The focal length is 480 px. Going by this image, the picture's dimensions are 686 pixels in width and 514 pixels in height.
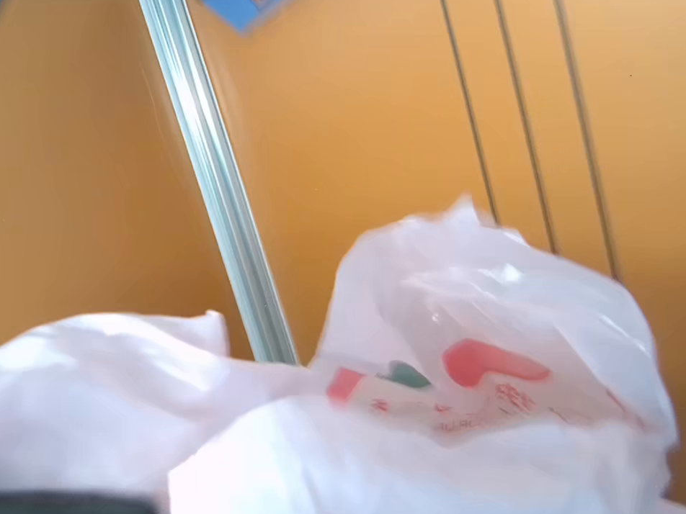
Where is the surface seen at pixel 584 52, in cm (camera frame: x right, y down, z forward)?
(15.2, -12.7, 37.9)

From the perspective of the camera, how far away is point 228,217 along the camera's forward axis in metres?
0.650

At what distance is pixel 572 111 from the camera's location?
0.394m

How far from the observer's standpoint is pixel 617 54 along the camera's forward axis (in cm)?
36.9

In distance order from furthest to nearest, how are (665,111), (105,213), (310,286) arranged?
(310,286)
(105,213)
(665,111)

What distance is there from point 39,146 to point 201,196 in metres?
0.217

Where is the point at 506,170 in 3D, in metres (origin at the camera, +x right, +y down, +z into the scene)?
(0.121, -0.064, 0.434)

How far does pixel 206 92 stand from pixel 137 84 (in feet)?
0.297

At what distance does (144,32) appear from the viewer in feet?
1.947

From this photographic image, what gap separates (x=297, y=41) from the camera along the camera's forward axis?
511 millimetres

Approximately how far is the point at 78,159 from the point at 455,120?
0.407 meters

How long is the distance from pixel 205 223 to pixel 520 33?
1.344ft

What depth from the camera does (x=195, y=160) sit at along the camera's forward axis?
63.0cm

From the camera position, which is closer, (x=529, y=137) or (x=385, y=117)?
(x=529, y=137)

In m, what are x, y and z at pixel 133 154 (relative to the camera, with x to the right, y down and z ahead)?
(-0.266, -0.123, 0.573)

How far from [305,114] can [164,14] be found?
241mm

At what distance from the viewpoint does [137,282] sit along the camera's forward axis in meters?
0.567

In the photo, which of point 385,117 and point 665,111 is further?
point 385,117

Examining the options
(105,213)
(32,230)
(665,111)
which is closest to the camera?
(665,111)

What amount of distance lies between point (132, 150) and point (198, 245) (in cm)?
14.5

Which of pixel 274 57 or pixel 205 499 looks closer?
pixel 205 499

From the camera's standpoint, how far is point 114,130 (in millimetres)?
557

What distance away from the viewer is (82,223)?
0.521m
